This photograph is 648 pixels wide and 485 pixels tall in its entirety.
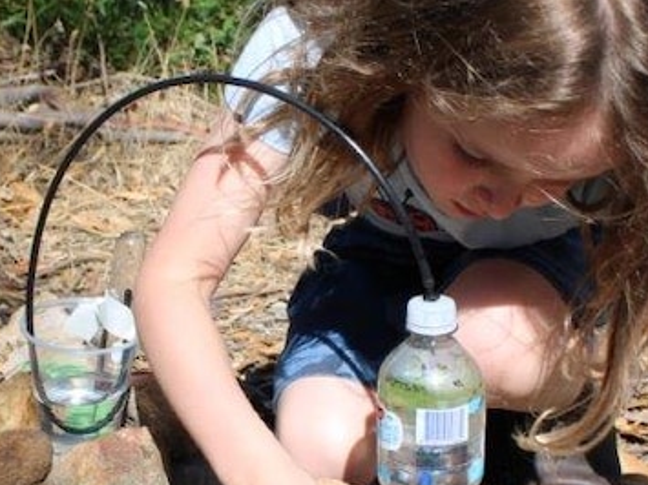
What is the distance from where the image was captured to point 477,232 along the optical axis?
243 centimetres

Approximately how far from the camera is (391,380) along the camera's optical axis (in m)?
1.91

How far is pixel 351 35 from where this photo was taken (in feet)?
6.59

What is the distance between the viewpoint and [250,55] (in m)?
2.25

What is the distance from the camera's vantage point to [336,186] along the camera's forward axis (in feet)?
6.98

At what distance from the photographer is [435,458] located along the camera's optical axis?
1.97 metres

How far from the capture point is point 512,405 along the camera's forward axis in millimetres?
2431

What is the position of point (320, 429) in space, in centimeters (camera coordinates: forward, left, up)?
(233, 1, -30)

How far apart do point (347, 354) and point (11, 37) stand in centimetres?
253

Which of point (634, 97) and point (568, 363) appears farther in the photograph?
point (568, 363)

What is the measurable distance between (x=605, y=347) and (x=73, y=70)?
2562mm

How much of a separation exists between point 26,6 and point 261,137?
259cm

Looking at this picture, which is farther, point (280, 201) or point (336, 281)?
point (336, 281)

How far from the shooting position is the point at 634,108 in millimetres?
1778

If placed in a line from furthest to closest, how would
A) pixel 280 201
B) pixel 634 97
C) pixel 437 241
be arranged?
pixel 437 241
pixel 280 201
pixel 634 97

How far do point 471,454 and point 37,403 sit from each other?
0.84 meters

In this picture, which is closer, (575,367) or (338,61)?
(338,61)

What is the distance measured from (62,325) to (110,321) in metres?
0.27

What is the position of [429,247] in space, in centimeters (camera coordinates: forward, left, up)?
(258, -19, -1)

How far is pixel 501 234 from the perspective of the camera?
2.45 m

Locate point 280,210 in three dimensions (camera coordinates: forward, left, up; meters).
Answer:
(2.15, 0.06, 0.05)

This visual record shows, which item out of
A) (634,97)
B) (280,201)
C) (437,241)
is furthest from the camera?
(437,241)

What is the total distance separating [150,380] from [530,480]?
694 millimetres
